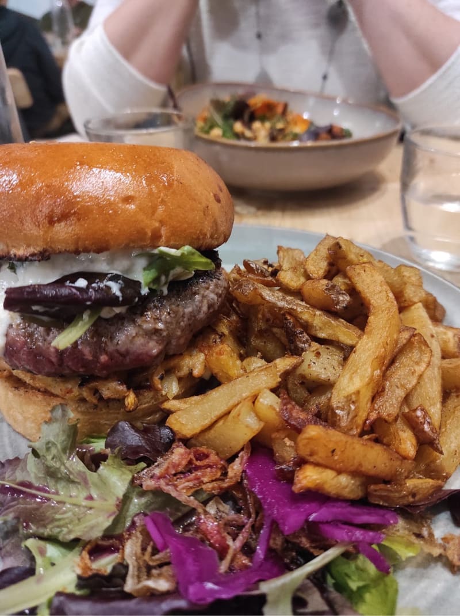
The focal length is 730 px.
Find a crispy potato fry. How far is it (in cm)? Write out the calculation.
Position in the image: (365, 352)
Endpoints: (348, 433), (380, 275)
Span in pixels = sqrt((380 - 348)^2 + (433 - 275)^2) = 161 px
Real span ≈ 6.9 cm
Depth = focal length * real span / span in pixels = 730 * 6.9 / 161 = 31.3 cm
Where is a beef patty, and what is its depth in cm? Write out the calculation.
Position in the image: (123, 332)
Endpoints: (10, 365), (224, 299)
Span in pixels = sqrt((224 - 10)^2 + (365 - 299)^2) = 224 px
Real span ≈ 10.1 cm
Depth = focal length * real span / span in pixels = 730 * 10.1 / 224 = 32.9 cm
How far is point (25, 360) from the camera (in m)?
0.331
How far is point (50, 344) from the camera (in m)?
0.327
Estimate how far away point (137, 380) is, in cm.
34.4
